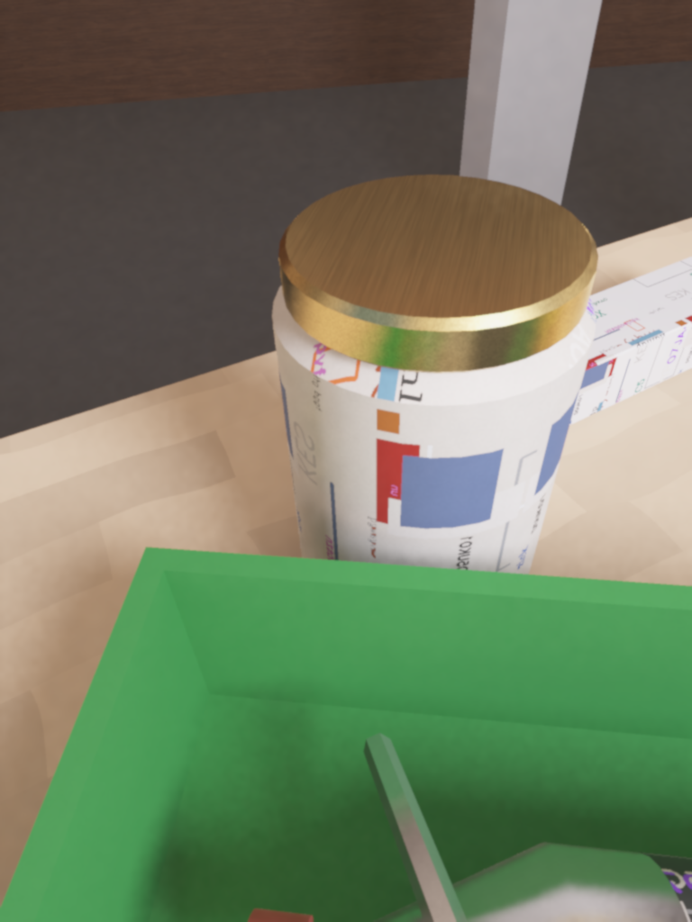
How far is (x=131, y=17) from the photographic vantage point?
9.833ft

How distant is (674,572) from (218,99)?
3.528 metres

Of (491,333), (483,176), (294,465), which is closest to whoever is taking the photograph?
(491,333)

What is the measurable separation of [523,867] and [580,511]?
6.74 inches

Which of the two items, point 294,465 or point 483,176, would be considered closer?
point 294,465

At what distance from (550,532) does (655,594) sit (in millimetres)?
112

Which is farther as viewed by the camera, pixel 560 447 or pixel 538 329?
pixel 560 447

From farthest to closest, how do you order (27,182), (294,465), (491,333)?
(27,182) > (294,465) > (491,333)

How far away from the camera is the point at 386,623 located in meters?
0.188

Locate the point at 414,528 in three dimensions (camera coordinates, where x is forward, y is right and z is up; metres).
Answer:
(0.188, 0.019, -0.019)

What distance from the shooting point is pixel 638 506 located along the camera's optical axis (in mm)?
291

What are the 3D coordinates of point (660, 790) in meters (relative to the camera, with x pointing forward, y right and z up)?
(0.206, 0.096, -0.101)

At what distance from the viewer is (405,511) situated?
0.601ft

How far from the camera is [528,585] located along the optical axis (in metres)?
0.174

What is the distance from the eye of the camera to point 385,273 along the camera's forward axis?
160 mm

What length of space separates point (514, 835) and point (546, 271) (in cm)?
16.0

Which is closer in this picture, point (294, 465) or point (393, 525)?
point (393, 525)

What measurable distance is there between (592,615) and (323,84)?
3647mm

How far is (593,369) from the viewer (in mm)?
308

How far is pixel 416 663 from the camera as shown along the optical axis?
0.660ft

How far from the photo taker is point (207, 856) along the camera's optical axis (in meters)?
0.196

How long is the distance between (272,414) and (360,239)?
0.583ft

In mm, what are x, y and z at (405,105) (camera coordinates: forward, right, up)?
(3079, 271, 1629)
